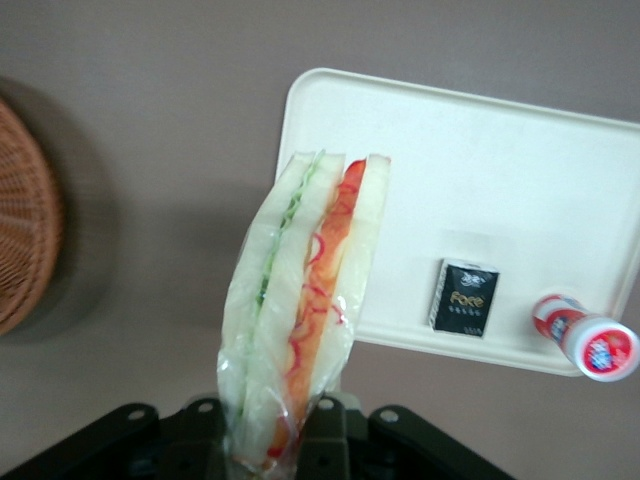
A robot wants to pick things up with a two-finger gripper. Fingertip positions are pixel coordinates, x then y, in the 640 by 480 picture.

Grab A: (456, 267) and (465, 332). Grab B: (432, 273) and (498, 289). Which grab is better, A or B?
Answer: B

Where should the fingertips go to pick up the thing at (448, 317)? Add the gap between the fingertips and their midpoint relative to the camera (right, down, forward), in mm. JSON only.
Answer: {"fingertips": [[425, 291], [498, 302]], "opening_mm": 79, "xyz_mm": [148, 55, 412]}

